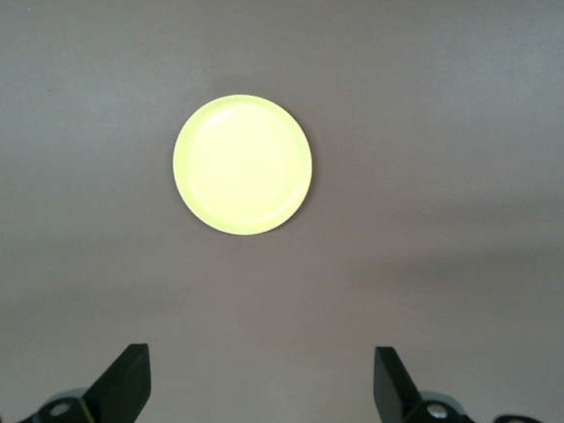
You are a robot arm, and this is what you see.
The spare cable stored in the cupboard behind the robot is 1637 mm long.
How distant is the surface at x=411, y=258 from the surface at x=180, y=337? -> 36.5 cm.
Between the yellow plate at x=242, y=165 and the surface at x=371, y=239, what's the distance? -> 20.7 cm.
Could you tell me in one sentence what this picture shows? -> A round, pale yellow-green plate lies on a plain grey surface, with two black gripper fingers reaching in at the bottom edge.
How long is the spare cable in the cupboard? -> The spare cable is 1637 mm long.
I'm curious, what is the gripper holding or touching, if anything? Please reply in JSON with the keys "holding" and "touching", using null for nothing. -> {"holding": null, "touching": null}
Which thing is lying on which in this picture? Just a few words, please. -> yellow-green plate on a grey surface
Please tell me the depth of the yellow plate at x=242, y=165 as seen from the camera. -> 52.2 cm.
